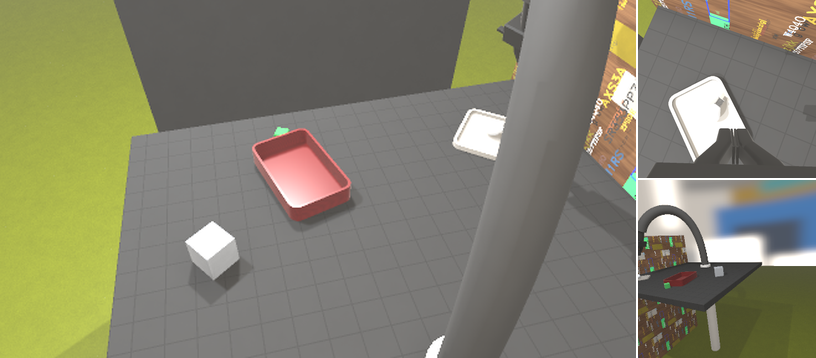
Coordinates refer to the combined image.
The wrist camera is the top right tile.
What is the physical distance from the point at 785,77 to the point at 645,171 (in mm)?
298

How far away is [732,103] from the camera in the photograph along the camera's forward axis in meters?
0.304

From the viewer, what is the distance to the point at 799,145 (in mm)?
304

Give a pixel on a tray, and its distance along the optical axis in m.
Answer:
(691, 111), 0.311 m

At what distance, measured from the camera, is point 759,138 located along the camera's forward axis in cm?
30.6

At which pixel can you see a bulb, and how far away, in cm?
(713,112), 28.1 cm

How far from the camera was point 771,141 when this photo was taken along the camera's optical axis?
0.305m

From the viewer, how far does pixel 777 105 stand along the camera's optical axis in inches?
12.29

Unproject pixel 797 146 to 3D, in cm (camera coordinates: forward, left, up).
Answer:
(30.4, -11.7, -9.7)

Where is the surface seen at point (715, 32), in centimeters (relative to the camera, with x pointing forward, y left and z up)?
(33.0, 2.1, 10.6)

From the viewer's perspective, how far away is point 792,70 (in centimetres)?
31.8

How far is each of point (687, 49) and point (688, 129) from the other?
0.482ft

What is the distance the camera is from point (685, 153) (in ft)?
1.005

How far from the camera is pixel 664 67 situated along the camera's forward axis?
325 millimetres
